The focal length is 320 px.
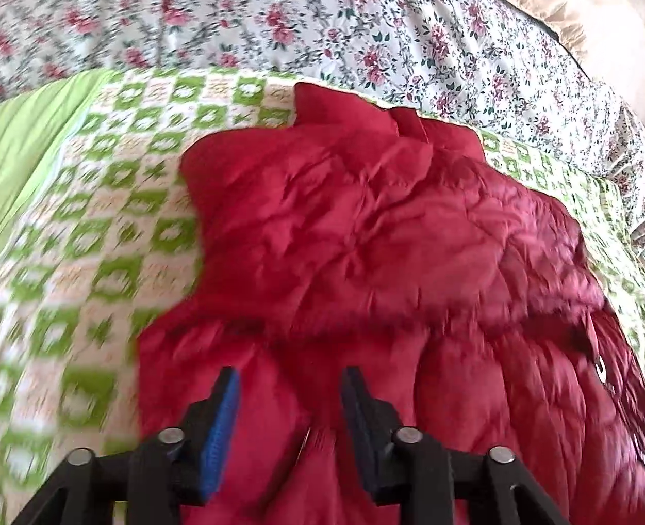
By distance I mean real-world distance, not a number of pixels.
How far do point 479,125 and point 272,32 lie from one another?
377 mm

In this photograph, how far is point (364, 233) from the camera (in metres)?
0.19

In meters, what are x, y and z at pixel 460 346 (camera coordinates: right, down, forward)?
(0.091, 0.052, 0.188)

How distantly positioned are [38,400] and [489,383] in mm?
293

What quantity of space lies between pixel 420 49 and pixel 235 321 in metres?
0.46

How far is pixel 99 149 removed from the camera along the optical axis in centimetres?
28.2

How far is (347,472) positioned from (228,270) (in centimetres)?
12.2

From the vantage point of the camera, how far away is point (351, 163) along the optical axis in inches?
8.38

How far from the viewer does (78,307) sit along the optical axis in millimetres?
176

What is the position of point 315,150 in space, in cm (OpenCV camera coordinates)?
(-0.4, -7.9, 21.6)

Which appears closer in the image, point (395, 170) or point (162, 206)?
point (395, 170)

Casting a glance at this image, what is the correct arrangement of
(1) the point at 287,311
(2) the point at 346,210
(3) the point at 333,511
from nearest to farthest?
(3) the point at 333,511, (1) the point at 287,311, (2) the point at 346,210

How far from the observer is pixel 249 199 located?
0.19m

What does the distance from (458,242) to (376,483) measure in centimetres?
17.7

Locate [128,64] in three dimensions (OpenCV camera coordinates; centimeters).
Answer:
(-26.2, -29.2, 32.4)

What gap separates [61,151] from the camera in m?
0.27

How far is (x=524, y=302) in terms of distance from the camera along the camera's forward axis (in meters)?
0.21

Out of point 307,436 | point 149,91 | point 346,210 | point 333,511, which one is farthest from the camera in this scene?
point 149,91

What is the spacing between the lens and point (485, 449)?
149 mm

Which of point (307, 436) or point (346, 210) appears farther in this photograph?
point (346, 210)

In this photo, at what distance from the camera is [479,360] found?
186 mm

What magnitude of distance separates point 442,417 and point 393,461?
113mm

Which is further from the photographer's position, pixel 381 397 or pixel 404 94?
pixel 404 94
